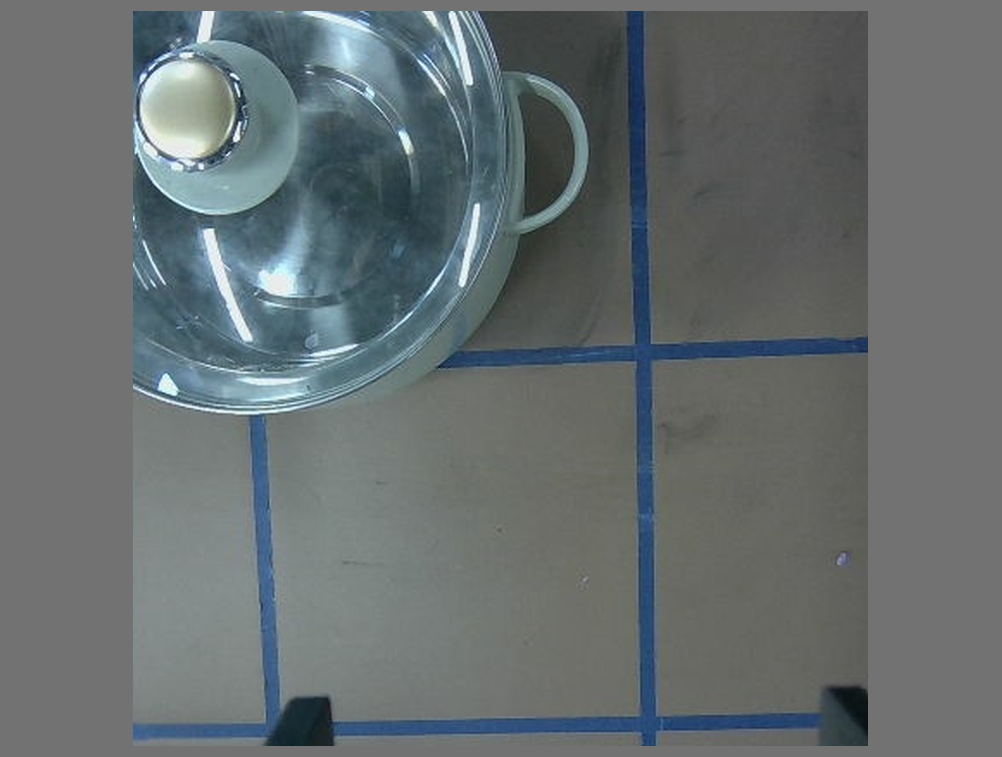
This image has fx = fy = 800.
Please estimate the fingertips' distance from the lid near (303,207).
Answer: 0.320 m
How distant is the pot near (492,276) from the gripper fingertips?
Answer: 0.262 m
